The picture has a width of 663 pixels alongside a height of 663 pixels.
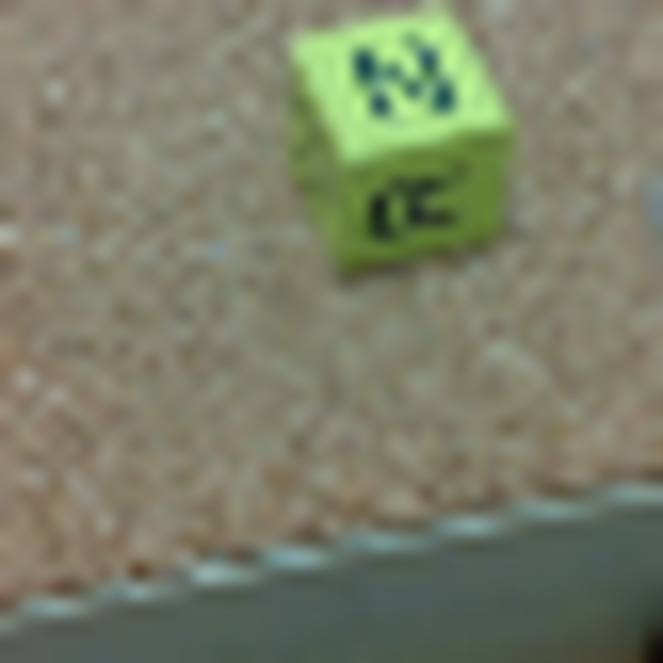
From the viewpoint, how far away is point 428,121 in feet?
1.073

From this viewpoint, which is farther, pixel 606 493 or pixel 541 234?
pixel 541 234

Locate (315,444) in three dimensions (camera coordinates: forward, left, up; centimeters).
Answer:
(32.4, 0.3, -2.1)

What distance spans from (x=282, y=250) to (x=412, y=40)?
51 millimetres

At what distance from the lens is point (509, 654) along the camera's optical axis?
1.230 feet

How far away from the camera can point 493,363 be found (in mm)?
336

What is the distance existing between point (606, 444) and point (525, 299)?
3.7cm

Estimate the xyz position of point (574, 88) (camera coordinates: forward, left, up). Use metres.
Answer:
(0.382, -0.055, 0.055)

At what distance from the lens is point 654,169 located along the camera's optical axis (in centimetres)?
36.8

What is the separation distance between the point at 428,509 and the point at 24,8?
0.514ft

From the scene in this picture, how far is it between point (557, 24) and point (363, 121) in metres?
0.088

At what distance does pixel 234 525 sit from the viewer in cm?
31.4

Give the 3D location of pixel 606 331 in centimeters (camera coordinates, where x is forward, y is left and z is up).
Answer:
(34.2, -5.5, 0.0)

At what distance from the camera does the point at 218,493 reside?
0.317 m

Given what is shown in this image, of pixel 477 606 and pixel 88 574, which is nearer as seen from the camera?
pixel 88 574

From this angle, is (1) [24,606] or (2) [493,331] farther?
(2) [493,331]

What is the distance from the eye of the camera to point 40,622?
0.313m

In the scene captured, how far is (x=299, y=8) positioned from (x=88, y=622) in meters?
0.154

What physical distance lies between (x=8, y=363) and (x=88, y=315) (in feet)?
0.062

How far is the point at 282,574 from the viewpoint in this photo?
0.320m

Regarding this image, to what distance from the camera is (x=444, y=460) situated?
323mm
